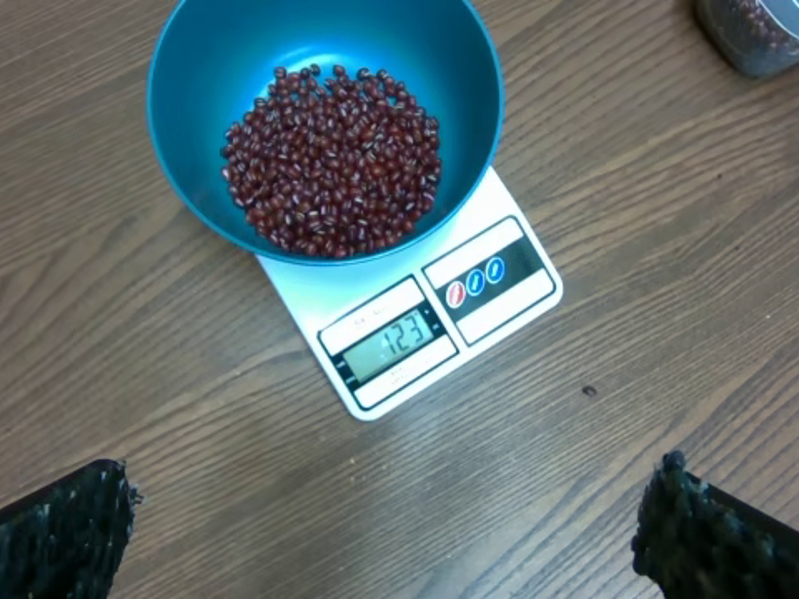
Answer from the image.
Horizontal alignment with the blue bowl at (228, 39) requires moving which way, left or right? left
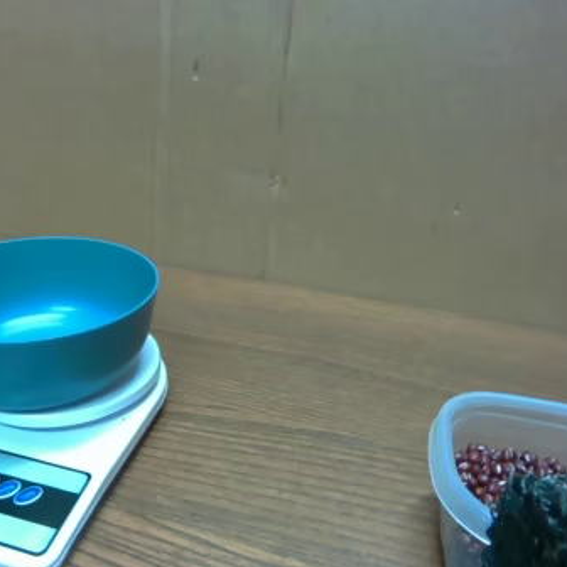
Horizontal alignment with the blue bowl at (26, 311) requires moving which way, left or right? left
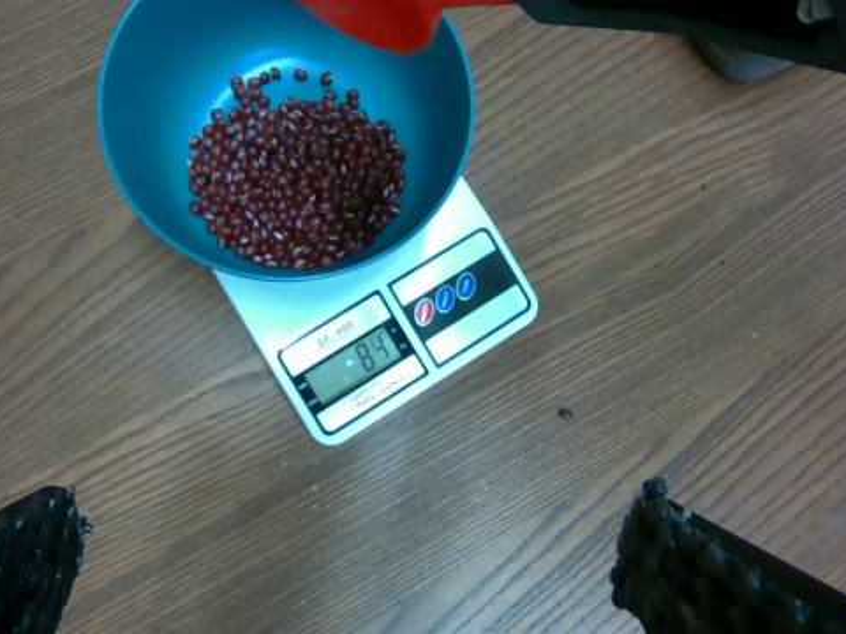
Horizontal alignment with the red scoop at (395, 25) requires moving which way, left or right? right
